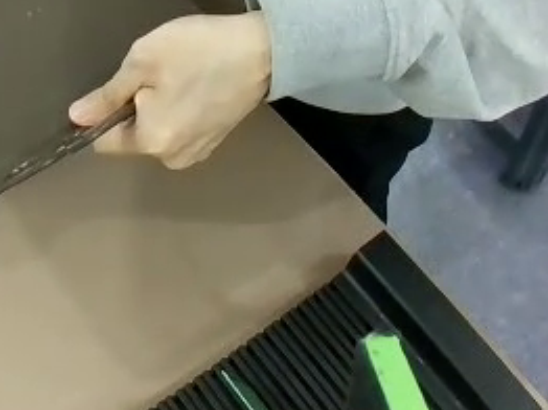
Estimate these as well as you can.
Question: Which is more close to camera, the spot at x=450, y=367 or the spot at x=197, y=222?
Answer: spot at x=450, y=367

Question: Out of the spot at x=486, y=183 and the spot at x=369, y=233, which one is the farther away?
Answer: spot at x=486, y=183

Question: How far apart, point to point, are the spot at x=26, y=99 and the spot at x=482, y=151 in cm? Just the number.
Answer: 132.7

